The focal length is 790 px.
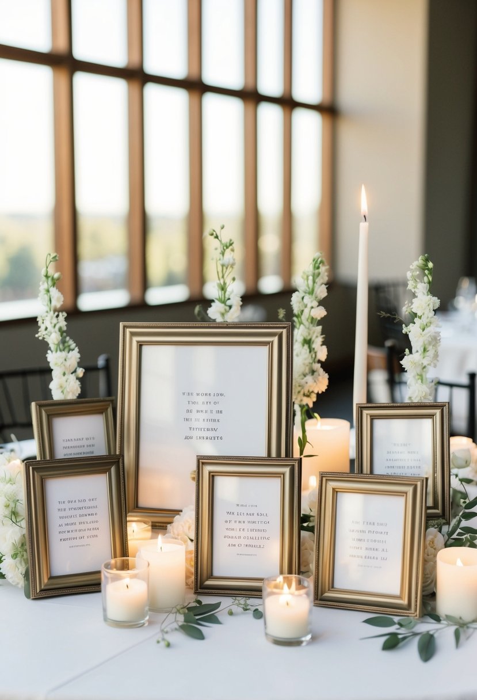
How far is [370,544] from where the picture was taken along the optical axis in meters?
1.09

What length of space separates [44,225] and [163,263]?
1.17 m

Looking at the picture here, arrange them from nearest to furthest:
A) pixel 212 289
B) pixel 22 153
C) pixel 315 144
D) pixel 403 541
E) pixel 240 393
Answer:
pixel 403 541
pixel 240 393
pixel 22 153
pixel 212 289
pixel 315 144

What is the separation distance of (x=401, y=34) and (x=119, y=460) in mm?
6970

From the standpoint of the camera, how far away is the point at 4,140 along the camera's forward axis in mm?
4707

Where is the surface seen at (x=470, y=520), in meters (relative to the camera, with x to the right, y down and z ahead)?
(0.42, 0.31, 1.41)

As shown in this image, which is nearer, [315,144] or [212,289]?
[212,289]

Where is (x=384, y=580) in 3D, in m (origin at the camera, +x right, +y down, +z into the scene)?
(0.20, 0.32, 1.08)

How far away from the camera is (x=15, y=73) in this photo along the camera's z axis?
4.73m

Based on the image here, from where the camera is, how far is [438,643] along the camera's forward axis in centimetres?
100

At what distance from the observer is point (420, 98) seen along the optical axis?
285 inches

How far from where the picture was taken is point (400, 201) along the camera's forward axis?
7445 millimetres

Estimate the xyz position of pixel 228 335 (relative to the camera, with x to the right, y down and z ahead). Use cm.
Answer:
(-2, -2, 130)

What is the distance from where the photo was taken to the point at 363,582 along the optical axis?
109cm

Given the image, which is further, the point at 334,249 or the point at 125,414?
the point at 334,249

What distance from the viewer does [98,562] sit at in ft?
3.84

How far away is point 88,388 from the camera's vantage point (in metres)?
5.25

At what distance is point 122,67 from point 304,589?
5.08 metres

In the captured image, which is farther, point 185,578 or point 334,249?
point 334,249

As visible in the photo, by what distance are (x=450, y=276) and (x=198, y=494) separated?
706 centimetres

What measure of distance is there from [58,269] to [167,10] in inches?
87.3

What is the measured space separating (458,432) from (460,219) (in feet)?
15.1

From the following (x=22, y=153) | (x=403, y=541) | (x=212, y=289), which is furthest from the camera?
(x=212, y=289)
